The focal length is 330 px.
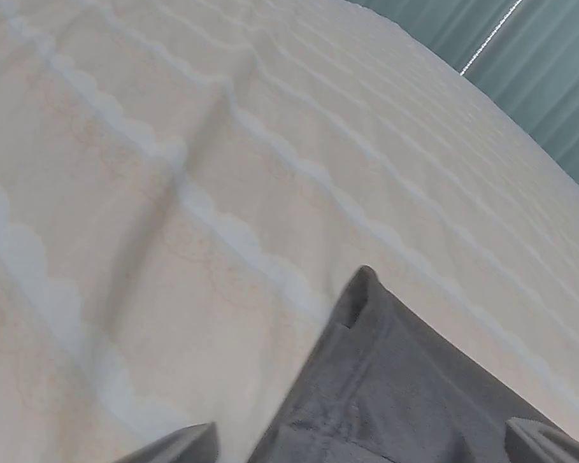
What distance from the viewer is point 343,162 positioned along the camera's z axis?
0.23 metres

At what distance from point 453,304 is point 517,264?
0.411 feet

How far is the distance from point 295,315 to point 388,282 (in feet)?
0.20

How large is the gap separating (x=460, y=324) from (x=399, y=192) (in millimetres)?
108

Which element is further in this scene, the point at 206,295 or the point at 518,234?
the point at 518,234

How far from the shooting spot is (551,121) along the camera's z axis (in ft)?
3.75

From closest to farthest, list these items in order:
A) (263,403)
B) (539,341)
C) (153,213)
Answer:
1. (263,403)
2. (153,213)
3. (539,341)

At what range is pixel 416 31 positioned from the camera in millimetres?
1351

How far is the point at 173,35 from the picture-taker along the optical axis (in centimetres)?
26.5

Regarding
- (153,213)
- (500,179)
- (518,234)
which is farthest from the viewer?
(500,179)

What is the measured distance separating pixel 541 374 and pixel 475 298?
7.2 cm

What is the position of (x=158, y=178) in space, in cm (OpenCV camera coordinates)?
(-5.9, -2.4, 14.8)

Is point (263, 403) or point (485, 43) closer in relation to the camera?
point (263, 403)

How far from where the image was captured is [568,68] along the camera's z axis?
1.02 metres

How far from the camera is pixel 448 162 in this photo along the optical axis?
1.061ft

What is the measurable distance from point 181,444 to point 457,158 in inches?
14.76

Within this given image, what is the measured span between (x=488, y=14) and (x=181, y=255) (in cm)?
164.2

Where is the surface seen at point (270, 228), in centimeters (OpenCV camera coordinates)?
(-0.9, -0.2, 16.1)

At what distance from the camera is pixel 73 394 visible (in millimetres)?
85

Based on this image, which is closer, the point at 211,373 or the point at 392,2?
the point at 211,373

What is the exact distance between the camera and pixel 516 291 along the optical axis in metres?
0.22

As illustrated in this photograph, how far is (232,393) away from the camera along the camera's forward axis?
4.18 inches

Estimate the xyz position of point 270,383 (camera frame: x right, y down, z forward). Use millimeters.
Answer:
(-8, 55, 113)
